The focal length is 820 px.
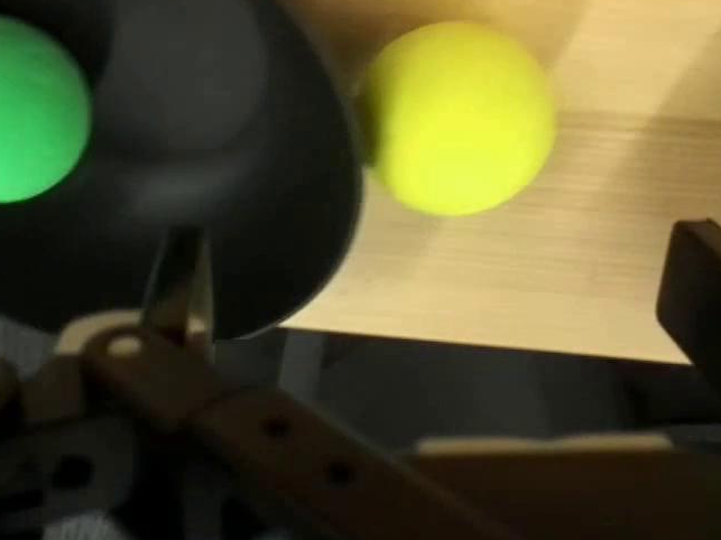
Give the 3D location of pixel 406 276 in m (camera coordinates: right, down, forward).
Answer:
(0.019, 0.002, 0.341)

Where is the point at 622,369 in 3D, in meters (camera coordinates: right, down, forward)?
(0.508, 0.191, 1.637)

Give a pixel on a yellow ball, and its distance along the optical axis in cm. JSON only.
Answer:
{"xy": [464, 118], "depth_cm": 22.7}

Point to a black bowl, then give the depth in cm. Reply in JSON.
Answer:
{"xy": [188, 50], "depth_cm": 27.2}

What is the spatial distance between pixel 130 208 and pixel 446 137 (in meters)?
0.139

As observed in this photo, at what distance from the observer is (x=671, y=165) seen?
29.0 cm

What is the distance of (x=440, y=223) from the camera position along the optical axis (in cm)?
31.9

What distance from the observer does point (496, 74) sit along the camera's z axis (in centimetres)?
22.7

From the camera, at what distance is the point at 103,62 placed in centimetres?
27.8

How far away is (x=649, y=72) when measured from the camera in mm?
266

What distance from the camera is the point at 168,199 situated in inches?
12.13

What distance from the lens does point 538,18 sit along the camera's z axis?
0.256 m

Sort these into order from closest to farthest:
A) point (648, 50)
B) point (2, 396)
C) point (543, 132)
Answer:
point (2, 396), point (543, 132), point (648, 50)

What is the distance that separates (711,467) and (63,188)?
0.264 metres

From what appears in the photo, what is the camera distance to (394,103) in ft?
0.758

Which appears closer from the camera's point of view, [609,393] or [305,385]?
[305,385]

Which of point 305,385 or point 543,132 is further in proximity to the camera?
point 305,385

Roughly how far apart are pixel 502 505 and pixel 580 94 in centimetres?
20.9

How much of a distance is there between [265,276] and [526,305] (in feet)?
0.393
